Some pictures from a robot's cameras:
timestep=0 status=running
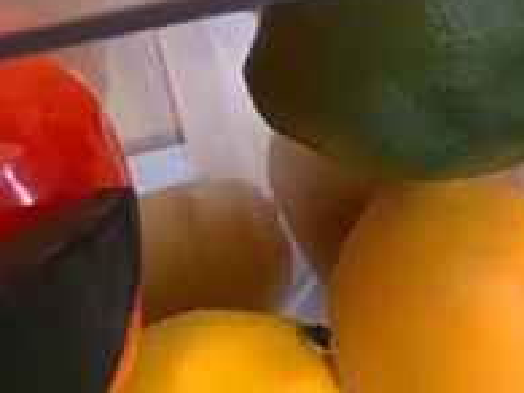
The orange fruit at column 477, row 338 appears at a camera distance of 15 centimetres.
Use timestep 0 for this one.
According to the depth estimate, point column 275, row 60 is 13 centimetres from the camera.
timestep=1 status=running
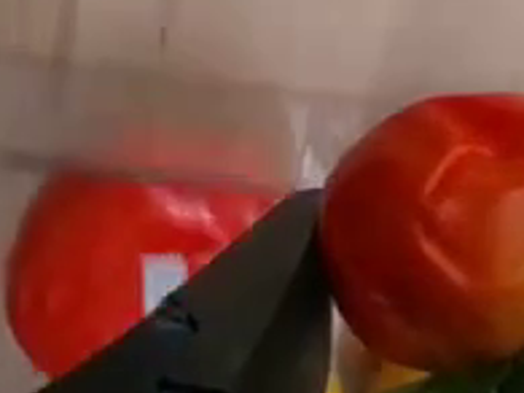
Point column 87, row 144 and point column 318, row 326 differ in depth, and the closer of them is point column 318, row 326.
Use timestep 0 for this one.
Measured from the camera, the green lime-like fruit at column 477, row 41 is 11 centimetres away.
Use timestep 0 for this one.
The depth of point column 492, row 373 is 16 centimetres.
